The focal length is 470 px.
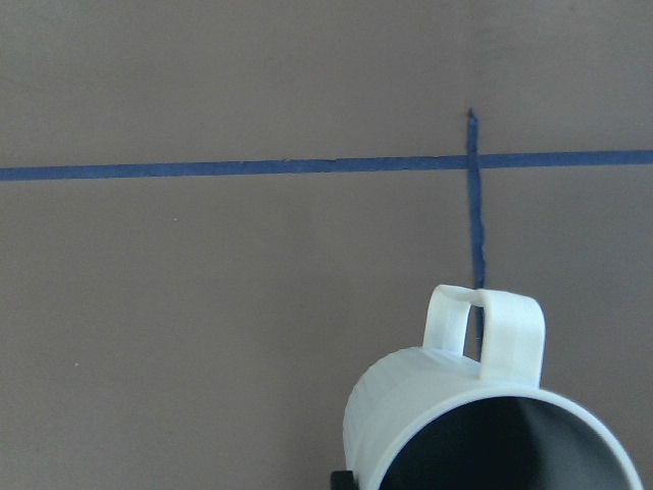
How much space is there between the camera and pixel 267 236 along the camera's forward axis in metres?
0.344

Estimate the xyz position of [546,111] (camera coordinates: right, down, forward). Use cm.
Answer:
(15.6, -9.7, 33.7)

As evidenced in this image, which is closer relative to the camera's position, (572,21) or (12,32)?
(572,21)

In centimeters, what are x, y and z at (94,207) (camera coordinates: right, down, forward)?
(-17.2, -3.0, 35.2)

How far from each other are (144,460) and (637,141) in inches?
16.43

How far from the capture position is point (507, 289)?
0.332 metres

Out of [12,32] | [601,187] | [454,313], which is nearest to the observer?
[454,313]

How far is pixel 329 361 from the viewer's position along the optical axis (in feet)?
1.108

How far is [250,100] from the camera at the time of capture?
0.349 meters

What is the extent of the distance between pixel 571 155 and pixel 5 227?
0.417 metres

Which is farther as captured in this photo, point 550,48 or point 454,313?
point 550,48

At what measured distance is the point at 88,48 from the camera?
35.7 centimetres

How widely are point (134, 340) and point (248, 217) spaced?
0.399ft

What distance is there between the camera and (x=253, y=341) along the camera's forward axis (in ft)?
1.119

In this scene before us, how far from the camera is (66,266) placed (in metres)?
0.350

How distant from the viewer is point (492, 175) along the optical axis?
1.106ft

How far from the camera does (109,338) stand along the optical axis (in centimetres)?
34.6

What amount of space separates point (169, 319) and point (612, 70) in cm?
36.3

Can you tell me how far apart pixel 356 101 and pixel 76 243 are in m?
0.231

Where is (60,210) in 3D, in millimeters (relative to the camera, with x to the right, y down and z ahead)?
(-198, -28, 353)

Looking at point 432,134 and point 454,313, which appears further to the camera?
point 432,134

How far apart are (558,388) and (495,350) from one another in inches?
7.39

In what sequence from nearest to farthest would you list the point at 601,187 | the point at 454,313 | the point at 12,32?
the point at 454,313, the point at 601,187, the point at 12,32
